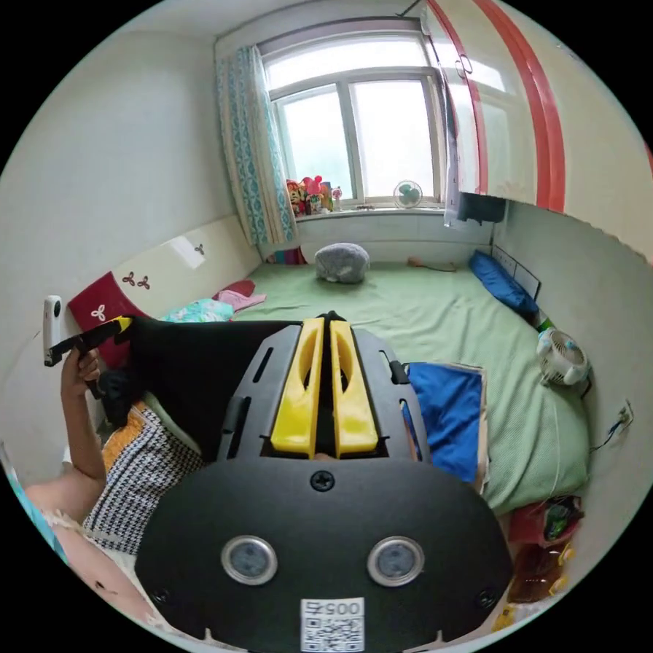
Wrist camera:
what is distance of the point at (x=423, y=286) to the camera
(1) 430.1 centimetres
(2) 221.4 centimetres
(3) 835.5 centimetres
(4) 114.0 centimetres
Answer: (4)
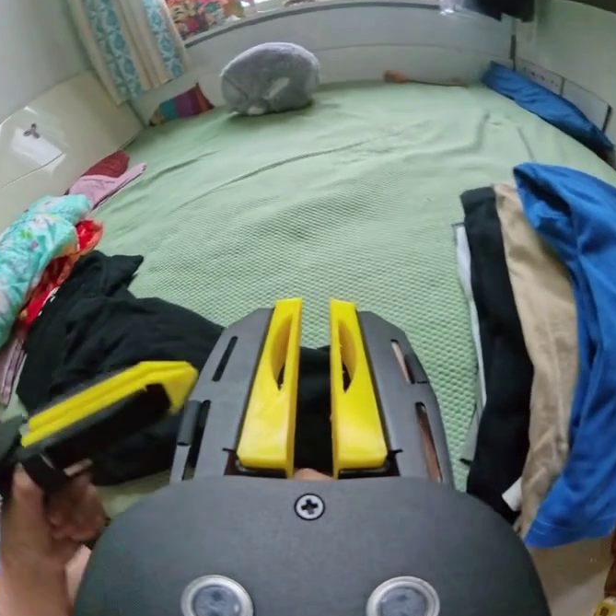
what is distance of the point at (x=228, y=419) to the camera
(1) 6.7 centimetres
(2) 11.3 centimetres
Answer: (1)
